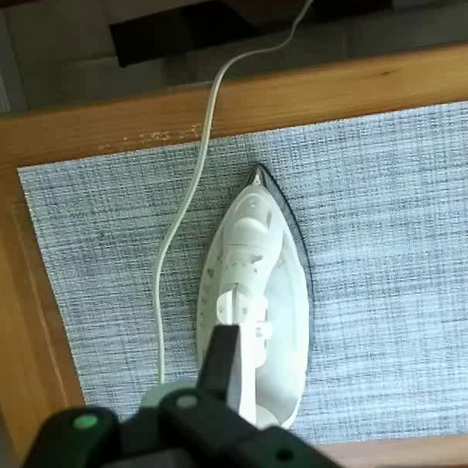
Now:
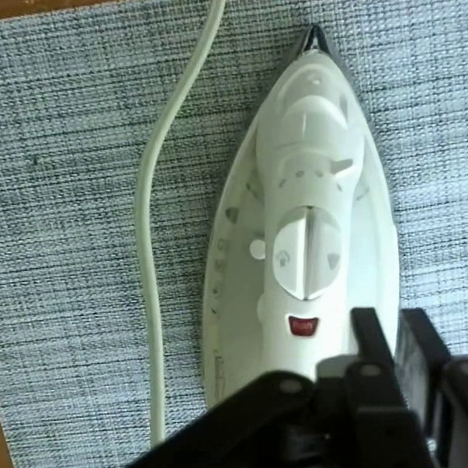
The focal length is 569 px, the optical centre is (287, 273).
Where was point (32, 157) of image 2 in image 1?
[100, 232]
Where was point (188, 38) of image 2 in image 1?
[188, 168]
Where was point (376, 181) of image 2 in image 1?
[290, 256]
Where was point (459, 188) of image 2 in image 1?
[349, 254]
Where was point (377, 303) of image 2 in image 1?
[293, 325]
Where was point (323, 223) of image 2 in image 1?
[239, 293]
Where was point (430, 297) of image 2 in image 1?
[334, 317]
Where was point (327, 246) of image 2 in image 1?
[241, 304]
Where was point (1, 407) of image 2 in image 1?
[81, 375]
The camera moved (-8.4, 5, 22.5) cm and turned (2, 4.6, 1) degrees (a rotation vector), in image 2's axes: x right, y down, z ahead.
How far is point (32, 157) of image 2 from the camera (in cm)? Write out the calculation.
Match in image 1: (100, 232)
Lens distortion: small
With the camera's turn undone = (100, 232) rotated by (-2, -4.6, -1) degrees = (48, 255)
Parallax in y = 255 − 157 = 98 px
Pixels from centre = 255 − 273 = -18 px
Depth = (focal length × move down − pixels from centre × move ahead) / parallax = (569 × 5 − (-18) × 22.5) / 98 = (2845 − (-405)) / 98 = 3250 / 98 = 33.2 cm
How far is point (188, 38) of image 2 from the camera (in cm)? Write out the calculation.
Match in image 1: (188, 168)
Lens distortion: small
With the camera's turn undone = (188, 168) rotated by (-2, -4.6, -1) degrees = (139, 189)
Parallax in y = 189 − 38 = 151 px
Pixels from centre = 189 − 273 = -84 px
Depth = (focal length × move down − pixels from centre × move ahead) / parallax = (569 × 5 − (-84) × 22.5) / 151 = (2845 − (-1890)) / 151 = 4735 / 151 = 31.4 cm
